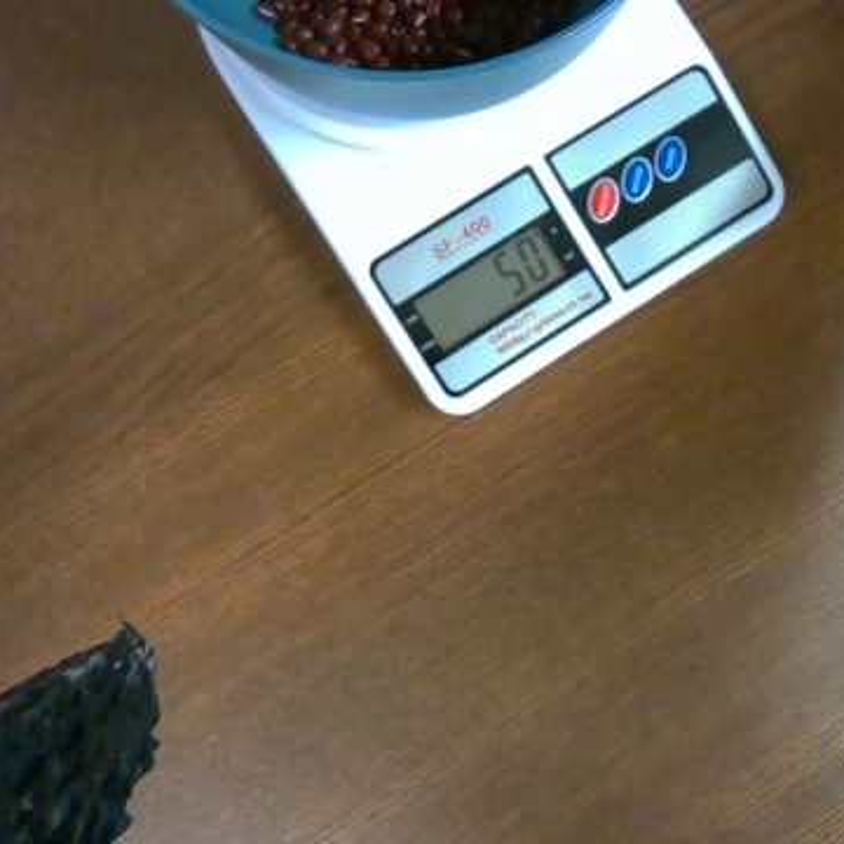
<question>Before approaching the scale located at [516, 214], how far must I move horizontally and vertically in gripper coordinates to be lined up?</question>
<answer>Shift 2 millimeters to the left and 20 millimeters up.</answer>
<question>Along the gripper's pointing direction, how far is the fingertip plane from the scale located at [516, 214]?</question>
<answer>That'd be 203 millimeters.</answer>
